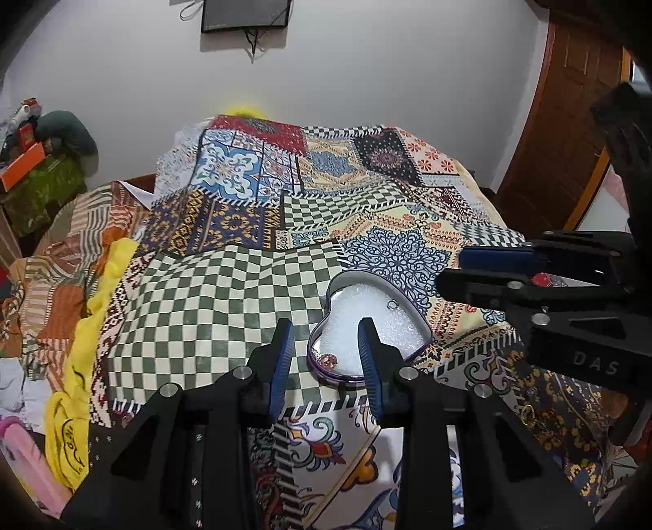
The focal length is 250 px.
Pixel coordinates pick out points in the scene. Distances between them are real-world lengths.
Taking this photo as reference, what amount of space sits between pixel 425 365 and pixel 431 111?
1609 mm

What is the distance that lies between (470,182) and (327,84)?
0.928m

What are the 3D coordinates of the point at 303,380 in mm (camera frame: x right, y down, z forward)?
(-20, 98, 193)

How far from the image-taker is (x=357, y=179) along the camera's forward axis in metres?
0.506

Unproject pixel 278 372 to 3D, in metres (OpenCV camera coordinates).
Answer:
(-0.018, 0.041, 0.086)

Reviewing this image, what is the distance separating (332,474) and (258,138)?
58.2cm

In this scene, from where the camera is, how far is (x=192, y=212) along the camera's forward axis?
1.033ft

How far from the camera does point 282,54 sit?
0.888 metres

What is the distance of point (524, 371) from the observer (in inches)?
6.39

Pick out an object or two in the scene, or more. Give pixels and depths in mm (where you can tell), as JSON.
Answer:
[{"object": "gem ring", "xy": [328, 359]}, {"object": "small ring", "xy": [392, 303]}, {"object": "heart-shaped tin", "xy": [420, 326], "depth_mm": 195}]

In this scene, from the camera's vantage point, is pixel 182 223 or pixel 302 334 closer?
pixel 302 334

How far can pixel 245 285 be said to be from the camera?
24.4 cm

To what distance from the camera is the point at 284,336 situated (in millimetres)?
106

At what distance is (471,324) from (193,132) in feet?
1.957

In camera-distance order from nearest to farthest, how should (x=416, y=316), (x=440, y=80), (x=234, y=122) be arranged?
(x=416, y=316), (x=234, y=122), (x=440, y=80)

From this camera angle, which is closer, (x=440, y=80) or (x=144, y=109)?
(x=144, y=109)

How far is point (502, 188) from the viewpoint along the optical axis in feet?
5.642

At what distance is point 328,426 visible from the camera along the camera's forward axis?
0.166 metres
